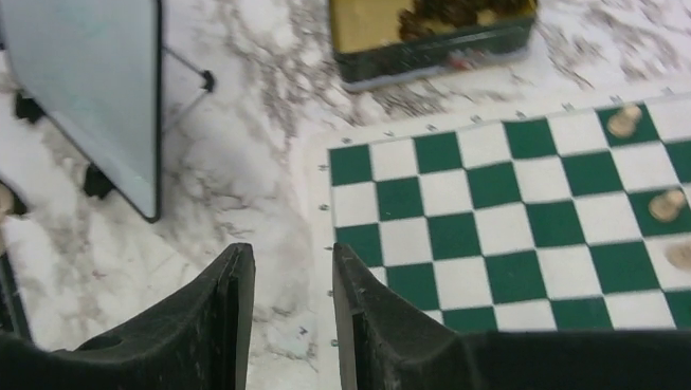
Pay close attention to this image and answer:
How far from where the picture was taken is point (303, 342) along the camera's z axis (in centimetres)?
35.0

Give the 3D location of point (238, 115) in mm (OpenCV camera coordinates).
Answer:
(-105, -78, 445)

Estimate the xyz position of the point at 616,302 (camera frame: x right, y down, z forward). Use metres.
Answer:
(0.185, 0.074, 0.329)

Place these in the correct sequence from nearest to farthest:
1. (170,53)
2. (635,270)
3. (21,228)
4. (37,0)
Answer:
(635,270) < (37,0) < (21,228) < (170,53)

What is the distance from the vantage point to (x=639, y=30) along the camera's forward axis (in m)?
0.414

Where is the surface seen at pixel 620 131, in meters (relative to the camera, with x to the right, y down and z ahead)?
(0.214, -0.050, 0.373)

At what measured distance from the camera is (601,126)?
38.2cm

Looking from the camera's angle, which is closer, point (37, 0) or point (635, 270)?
point (635, 270)

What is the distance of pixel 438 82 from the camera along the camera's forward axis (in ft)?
1.392

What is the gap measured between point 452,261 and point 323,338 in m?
0.114

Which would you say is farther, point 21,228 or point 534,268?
point 21,228

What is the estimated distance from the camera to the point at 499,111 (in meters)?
0.400

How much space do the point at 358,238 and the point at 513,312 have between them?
0.126 metres

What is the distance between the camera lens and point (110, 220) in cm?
42.0

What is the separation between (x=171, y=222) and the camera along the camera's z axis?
409 millimetres

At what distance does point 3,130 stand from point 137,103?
0.959 ft

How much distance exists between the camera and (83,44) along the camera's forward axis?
13.62 inches

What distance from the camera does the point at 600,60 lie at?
16.06 inches

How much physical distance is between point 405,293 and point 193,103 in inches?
11.16

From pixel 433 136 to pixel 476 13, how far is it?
0.414 feet

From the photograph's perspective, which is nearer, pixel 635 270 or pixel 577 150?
pixel 635 270

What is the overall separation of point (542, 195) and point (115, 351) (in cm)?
35.7

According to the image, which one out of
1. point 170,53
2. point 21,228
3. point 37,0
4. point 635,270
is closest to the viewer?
point 635,270
